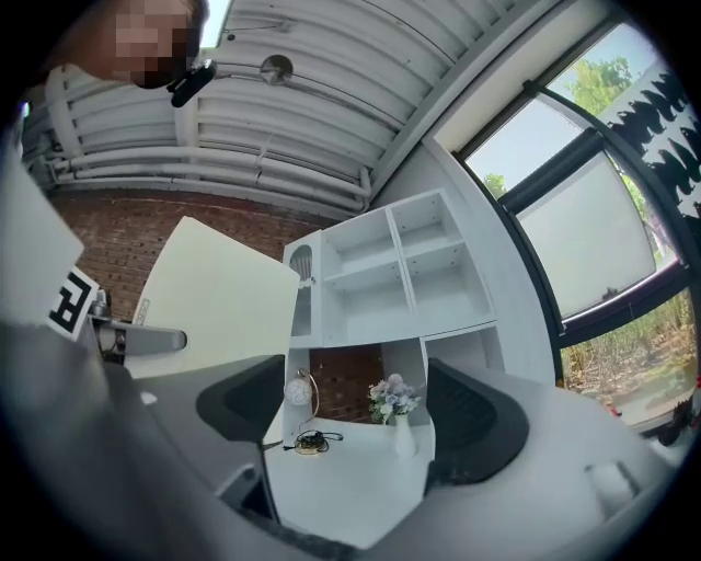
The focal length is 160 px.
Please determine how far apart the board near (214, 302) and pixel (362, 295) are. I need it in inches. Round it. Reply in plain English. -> approx 31 inches
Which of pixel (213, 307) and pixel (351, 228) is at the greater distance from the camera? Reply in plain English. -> Pixel (351, 228) is farther.
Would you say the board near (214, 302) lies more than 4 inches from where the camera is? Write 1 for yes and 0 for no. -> 1
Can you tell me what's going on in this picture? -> A wide fisheye view past dark gripper fingers shows a white hutch with empty shelves, a lamp and a vase of flowers, in a room with a brick wall, a white ceiling with pipes and large windows.
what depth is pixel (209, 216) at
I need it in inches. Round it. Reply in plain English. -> Around 43 inches.
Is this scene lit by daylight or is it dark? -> Bright daylight
